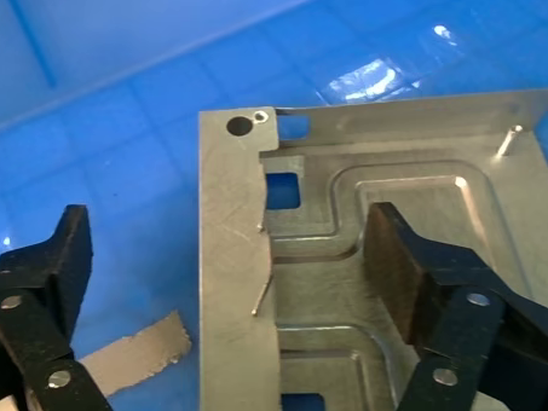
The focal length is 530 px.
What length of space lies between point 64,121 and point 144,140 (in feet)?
0.16

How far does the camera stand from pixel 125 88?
27.5 cm

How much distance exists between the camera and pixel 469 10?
0.985 ft

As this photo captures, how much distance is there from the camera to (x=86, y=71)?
0.867ft

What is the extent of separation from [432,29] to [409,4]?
0.079ft

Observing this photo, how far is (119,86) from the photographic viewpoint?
276 millimetres

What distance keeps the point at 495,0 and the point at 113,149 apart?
22.2 centimetres

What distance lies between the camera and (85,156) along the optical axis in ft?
0.82

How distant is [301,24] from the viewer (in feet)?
0.98

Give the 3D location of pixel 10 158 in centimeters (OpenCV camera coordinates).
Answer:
(-13.4, -2.4, 25.1)

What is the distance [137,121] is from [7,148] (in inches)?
2.72

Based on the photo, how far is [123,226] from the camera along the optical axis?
225mm

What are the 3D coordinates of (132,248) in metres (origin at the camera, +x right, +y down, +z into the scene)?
(-0.061, 0.018, 0.219)

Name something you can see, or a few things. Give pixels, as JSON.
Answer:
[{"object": "bracket", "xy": [324, 291]}]

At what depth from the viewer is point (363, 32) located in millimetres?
294
